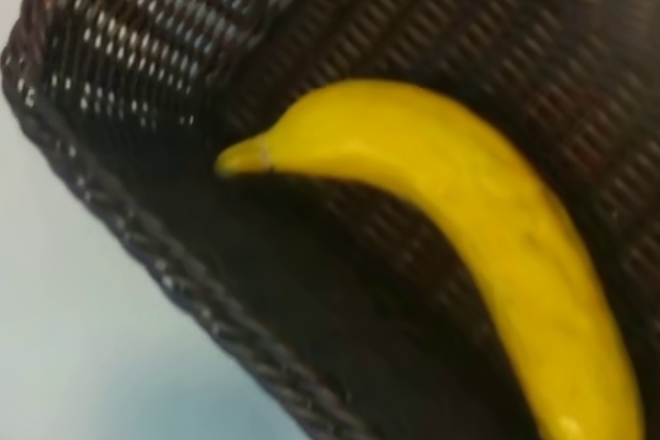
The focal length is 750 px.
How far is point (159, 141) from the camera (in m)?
0.304
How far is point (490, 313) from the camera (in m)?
0.275
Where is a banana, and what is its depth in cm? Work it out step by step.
Position in the image: (402, 140)
Edge pixels: (300, 100), (640, 402)
Apparent size = sqrt((640 - 300)^2 + (402 - 100)^2) = 455 px
Physical size: about 15.6 cm
Depth = focal length * physical size / apparent size = 750 * 15.6 / 455 = 25.7 cm
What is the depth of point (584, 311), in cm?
24.1
